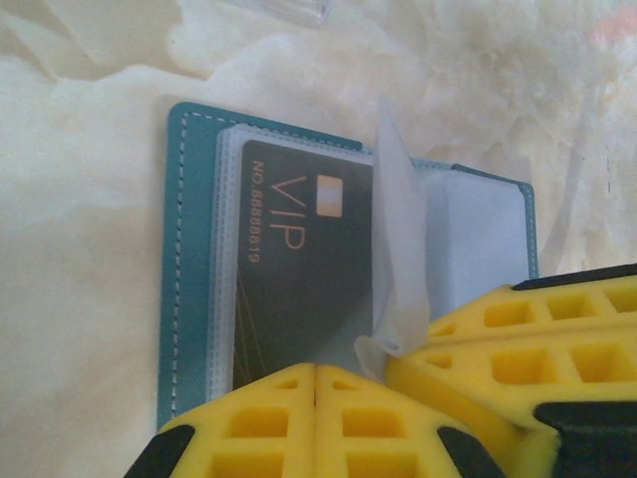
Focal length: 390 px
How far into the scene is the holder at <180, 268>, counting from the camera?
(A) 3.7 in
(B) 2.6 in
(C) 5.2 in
A

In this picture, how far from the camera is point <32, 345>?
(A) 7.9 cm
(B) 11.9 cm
A

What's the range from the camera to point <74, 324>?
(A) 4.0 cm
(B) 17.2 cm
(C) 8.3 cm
C

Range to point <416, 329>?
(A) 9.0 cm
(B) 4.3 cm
A

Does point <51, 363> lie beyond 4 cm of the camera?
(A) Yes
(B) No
A

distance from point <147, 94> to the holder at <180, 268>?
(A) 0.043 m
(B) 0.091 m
A

